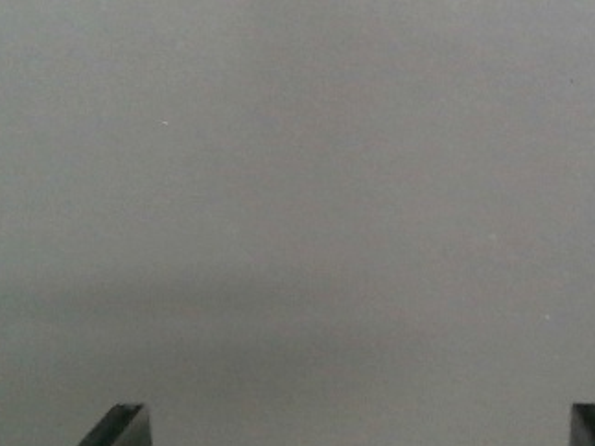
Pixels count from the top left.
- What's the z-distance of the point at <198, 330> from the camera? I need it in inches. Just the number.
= 25.7
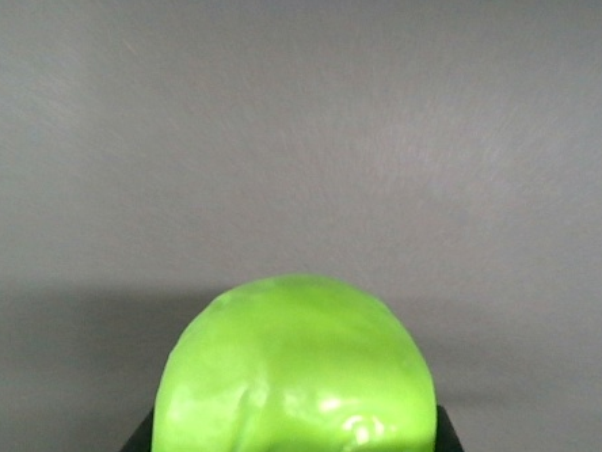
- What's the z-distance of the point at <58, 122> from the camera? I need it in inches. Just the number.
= 8.7
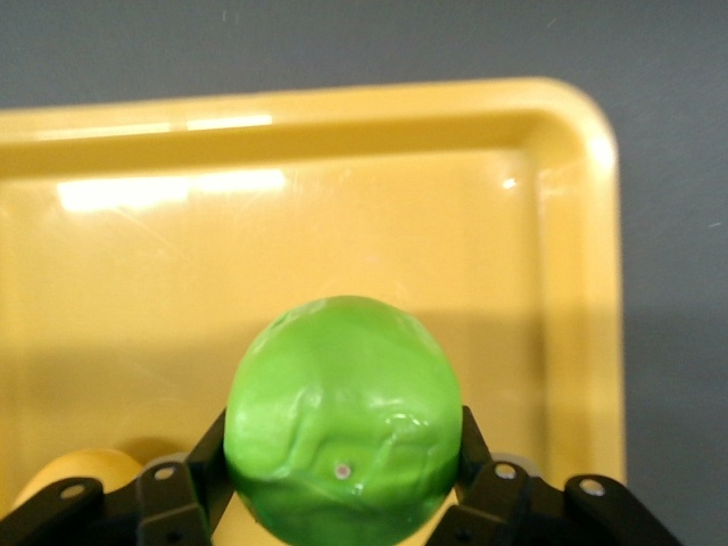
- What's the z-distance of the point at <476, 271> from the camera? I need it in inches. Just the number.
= 8.8
